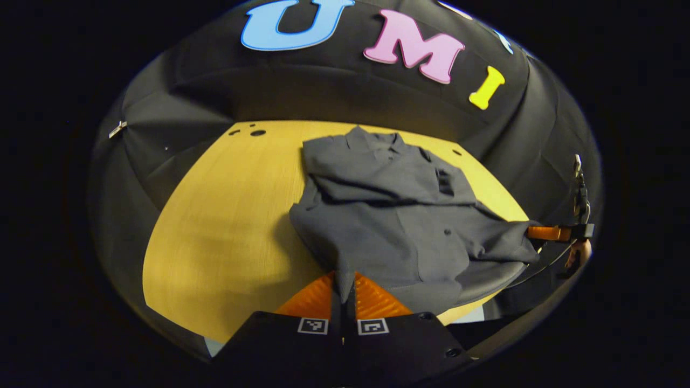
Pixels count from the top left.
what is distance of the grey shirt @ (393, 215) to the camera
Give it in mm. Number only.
276
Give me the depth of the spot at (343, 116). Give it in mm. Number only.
607
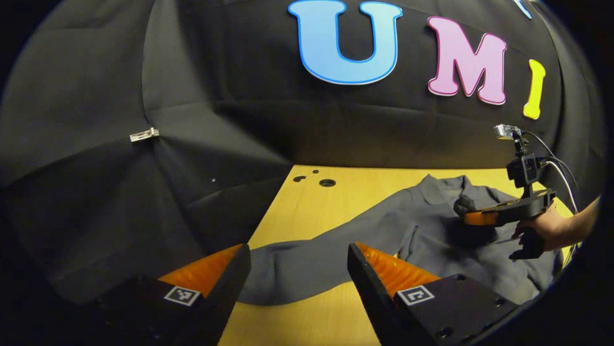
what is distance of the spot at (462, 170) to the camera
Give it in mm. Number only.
677
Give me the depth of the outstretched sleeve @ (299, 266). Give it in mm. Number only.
329
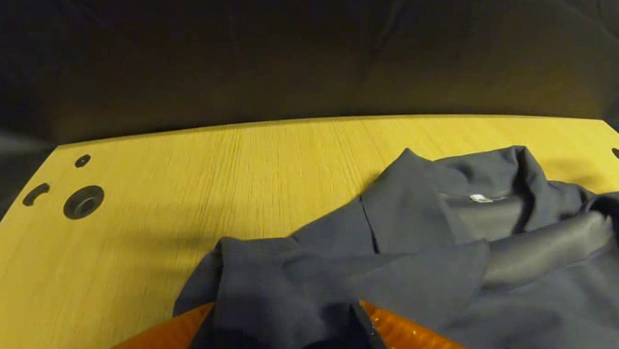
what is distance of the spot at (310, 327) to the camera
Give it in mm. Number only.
141
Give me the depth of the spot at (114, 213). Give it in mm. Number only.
238
